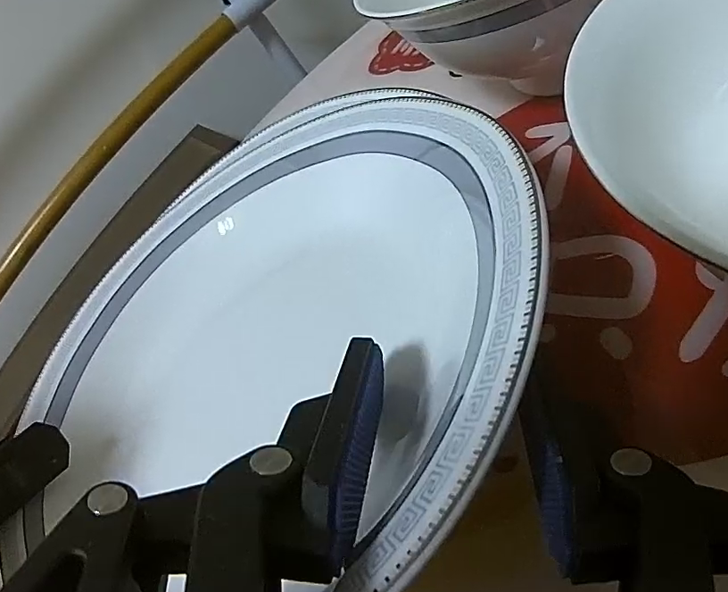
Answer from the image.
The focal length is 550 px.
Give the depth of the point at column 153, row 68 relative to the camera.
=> 122.1 centimetres
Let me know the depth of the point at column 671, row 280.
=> 12.5 centimetres
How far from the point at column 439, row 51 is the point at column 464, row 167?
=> 6.1 centimetres
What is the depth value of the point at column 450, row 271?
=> 13.1 centimetres
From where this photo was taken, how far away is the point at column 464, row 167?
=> 13.4 centimetres
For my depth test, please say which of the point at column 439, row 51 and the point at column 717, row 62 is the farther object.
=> the point at column 439, row 51
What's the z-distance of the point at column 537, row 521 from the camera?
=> 11.2 centimetres
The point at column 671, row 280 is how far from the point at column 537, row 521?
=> 6.9 centimetres
